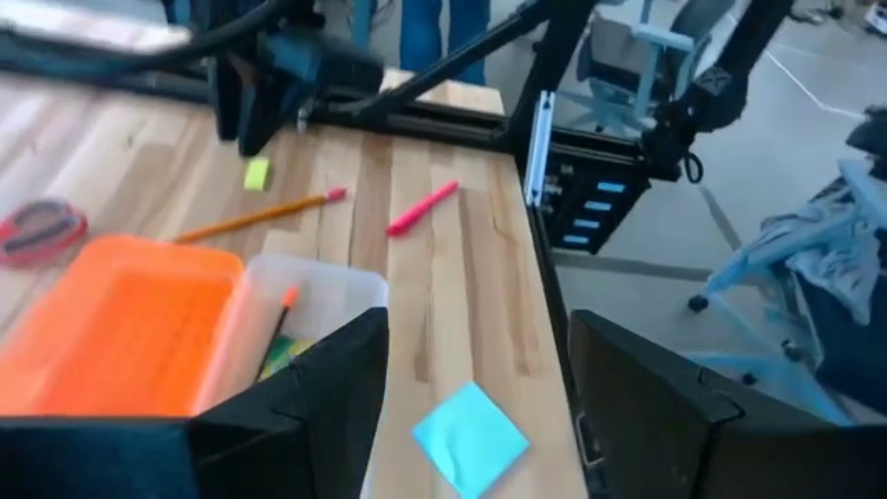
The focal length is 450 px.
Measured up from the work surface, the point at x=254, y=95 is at 8.7 inches.
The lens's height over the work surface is 15.5 inches.
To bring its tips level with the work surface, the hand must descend 11.9 inches.
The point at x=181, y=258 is 0.8 inches above the work surface.
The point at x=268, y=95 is 8.6 inches above the work surface.
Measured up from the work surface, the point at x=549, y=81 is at 5.0 inches.
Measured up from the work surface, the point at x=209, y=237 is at 0.0 inches.
